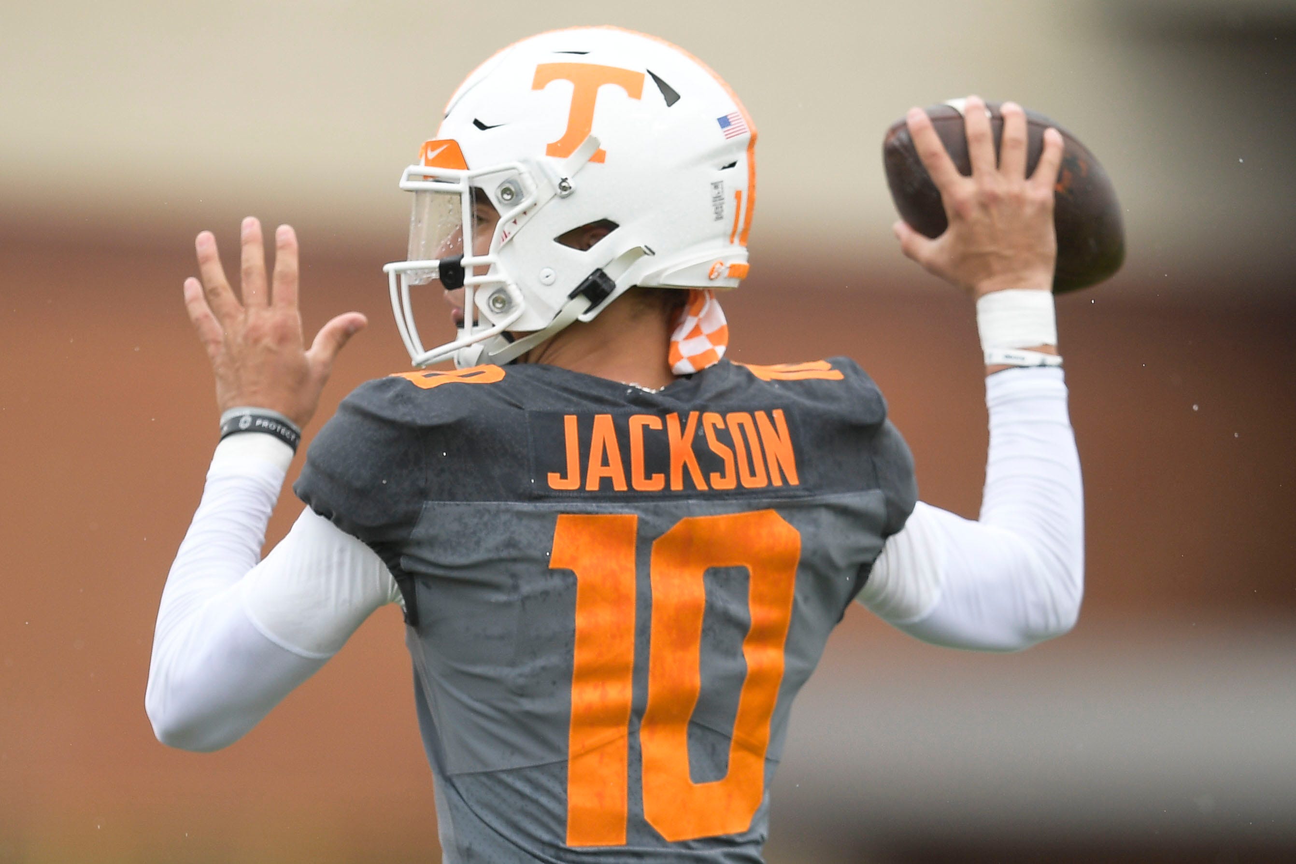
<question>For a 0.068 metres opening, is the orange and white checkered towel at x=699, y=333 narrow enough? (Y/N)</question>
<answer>Y.</answer>
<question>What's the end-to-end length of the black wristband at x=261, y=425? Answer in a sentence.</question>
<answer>I'd put the black wristband at x=261, y=425 at 0.07 metres.</answer>
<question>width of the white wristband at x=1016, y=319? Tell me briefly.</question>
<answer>Approximately 0.07 metres.</answer>
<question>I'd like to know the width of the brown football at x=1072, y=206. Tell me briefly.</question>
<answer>Around 0.15 metres, I'd say.</answer>
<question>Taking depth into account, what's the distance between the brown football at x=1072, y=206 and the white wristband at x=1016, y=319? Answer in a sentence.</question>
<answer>They're about 0.16 metres apart.</answer>
